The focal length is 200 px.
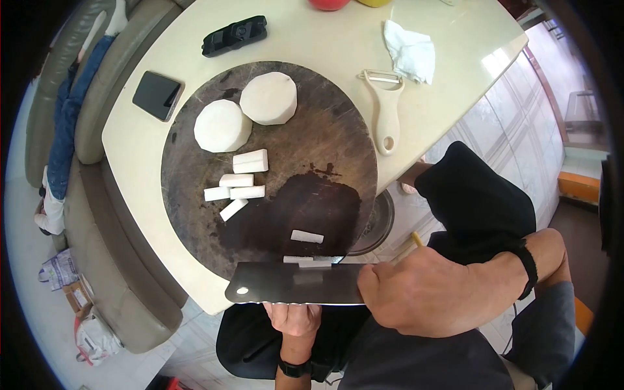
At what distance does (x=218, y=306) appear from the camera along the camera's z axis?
1.083 ft

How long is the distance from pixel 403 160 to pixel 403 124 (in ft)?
0.167

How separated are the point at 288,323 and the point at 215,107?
0.854ft

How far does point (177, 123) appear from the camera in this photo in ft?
0.754

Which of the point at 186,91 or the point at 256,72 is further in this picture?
the point at 186,91

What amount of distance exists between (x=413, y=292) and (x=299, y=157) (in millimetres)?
181

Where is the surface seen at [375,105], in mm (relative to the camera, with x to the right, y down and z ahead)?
(89, -137, 237)

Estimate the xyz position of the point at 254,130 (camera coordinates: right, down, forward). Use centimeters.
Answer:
(-6.8, -9.0, 22.4)

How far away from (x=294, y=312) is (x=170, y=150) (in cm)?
28.3

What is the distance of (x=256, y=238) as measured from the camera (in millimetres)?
251

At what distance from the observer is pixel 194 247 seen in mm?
262

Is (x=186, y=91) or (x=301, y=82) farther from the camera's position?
(x=186, y=91)

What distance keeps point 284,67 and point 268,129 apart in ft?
0.274

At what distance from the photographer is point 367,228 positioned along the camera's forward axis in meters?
0.736

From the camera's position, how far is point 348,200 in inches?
8.93

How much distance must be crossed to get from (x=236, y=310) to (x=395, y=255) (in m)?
0.647

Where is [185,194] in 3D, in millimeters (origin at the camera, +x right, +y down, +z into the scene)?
(-180, -16, 248)

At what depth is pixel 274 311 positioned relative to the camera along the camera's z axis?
20.7cm

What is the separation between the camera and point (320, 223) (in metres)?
0.236

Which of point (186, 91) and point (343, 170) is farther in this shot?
point (186, 91)

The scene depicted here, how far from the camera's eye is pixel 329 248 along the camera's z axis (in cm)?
24.1
